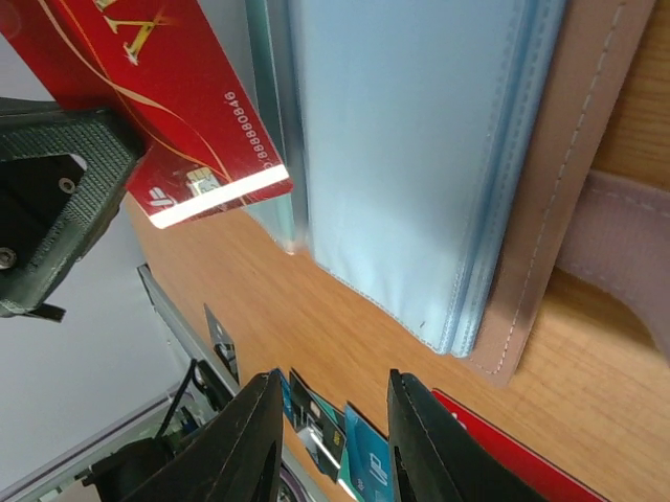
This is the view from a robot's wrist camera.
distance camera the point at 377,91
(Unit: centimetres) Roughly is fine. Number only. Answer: 9
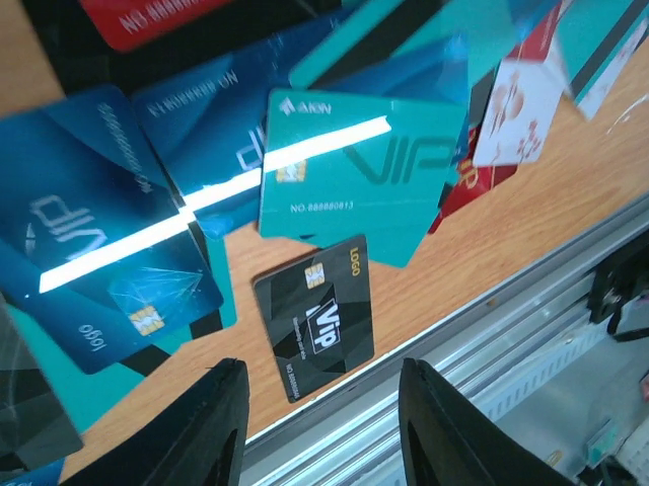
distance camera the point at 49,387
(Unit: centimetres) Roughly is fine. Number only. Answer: 13
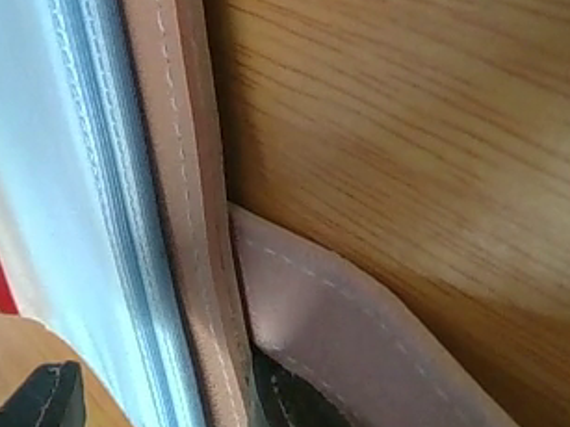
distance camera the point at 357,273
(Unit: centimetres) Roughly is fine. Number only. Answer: 7
